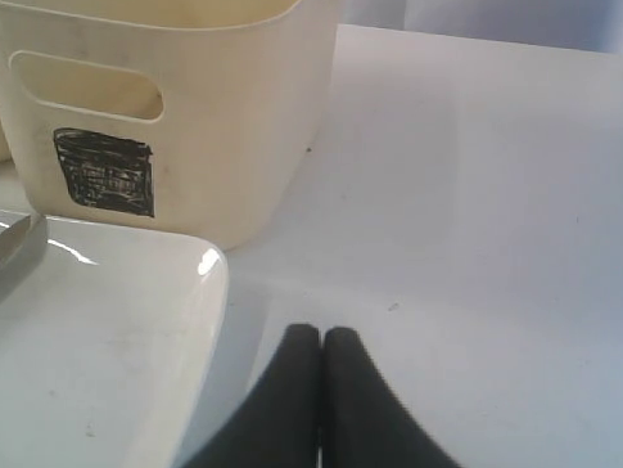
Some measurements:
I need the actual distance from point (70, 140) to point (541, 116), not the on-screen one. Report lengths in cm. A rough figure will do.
40 centimetres
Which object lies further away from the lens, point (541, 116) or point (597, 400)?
point (541, 116)
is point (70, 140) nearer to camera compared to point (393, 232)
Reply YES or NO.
YES
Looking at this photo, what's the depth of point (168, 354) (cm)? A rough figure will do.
32 centimetres
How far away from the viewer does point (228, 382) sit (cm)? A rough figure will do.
32 centimetres
